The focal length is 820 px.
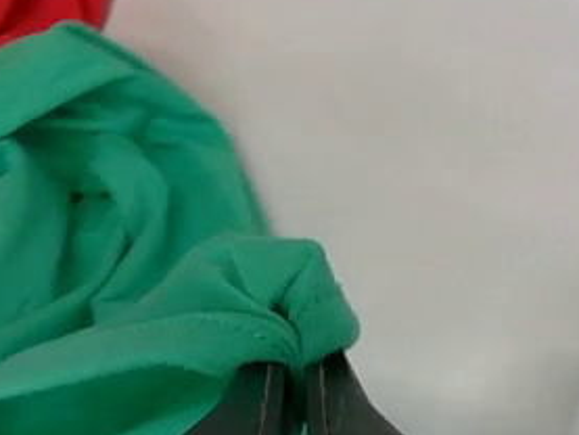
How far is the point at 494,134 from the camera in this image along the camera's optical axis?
1.238ft

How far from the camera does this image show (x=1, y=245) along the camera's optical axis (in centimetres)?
33.1

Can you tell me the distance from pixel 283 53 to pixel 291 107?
0.110ft

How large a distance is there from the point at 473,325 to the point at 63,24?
0.217 m

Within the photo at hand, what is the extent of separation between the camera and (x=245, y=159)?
402 mm

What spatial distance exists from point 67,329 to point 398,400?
0.138 m

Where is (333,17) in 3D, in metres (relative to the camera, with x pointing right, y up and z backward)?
(0.023, 0.102, -0.426)

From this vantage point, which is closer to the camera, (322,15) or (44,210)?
(44,210)

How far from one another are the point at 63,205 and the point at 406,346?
15.9 cm

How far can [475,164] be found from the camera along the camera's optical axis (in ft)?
1.224

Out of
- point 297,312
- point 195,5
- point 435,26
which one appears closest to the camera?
point 297,312

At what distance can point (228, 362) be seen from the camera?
0.131 metres

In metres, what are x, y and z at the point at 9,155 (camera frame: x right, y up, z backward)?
(-0.118, 0.026, -0.346)

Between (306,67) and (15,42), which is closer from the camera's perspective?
(15,42)

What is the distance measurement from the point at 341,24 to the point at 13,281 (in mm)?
208

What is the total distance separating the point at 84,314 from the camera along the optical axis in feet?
1.096

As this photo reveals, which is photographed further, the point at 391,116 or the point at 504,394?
the point at 391,116

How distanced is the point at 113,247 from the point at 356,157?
4.75 inches

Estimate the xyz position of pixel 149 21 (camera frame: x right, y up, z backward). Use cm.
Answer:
(-7.7, 10.6, -45.4)

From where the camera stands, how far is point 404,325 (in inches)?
13.72

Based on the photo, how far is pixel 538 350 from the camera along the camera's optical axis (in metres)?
0.331

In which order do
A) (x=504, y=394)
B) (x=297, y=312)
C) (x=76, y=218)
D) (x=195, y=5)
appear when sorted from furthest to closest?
1. (x=195, y=5)
2. (x=76, y=218)
3. (x=504, y=394)
4. (x=297, y=312)

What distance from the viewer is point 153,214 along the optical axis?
1.164 ft
